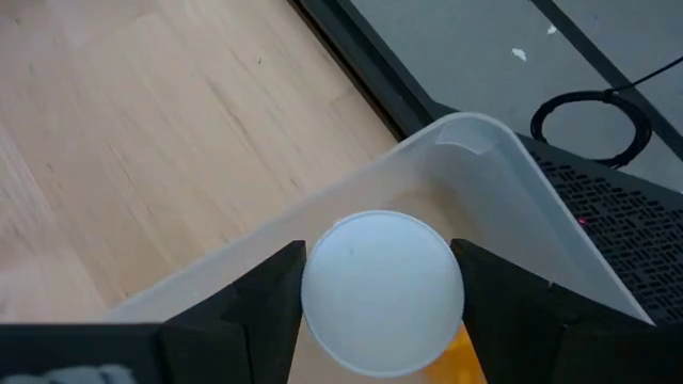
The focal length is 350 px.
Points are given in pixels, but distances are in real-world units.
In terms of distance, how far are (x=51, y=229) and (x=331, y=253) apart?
147 mm

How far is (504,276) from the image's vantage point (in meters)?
0.077

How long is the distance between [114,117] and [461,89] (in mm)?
1110

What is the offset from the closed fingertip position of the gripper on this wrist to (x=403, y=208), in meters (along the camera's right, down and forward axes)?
(0.020, -0.011, 0.061)

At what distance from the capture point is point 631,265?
1.477 feet

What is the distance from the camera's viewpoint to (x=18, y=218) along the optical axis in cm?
16.0

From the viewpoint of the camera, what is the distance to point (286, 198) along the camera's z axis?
17.0 cm

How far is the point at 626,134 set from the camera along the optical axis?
3.368 ft

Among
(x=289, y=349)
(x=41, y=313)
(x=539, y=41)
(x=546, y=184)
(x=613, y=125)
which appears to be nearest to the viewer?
(x=289, y=349)

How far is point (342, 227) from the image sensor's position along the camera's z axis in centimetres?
9.9

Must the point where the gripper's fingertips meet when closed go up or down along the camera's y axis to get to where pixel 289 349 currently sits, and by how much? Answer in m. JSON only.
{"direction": "down", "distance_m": 0.020}

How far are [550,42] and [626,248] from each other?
3.303 ft

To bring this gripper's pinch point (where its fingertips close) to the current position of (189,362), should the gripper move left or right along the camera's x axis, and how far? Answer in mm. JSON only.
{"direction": "left", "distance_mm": 29}

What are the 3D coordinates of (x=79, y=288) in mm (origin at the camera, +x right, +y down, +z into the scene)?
(-118, 43, 154)

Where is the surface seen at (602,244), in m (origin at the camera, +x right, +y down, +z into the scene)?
(0.346, 0.068, 0.456)

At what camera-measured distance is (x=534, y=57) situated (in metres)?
1.168

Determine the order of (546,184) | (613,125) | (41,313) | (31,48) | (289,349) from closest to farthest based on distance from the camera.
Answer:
1. (289,349)
2. (546,184)
3. (41,313)
4. (31,48)
5. (613,125)

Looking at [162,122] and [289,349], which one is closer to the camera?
[289,349]

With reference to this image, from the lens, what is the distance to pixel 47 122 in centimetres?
17.2

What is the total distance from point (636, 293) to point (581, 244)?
465 millimetres

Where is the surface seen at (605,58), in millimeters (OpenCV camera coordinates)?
(912, -472, 1186)

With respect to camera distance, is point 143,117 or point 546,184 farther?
point 143,117

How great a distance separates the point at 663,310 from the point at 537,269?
0.482m

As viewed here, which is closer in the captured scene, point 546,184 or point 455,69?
point 546,184

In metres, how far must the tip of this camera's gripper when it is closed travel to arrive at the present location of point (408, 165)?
0.051

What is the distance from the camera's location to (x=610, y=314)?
61 mm

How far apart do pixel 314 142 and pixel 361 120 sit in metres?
0.028
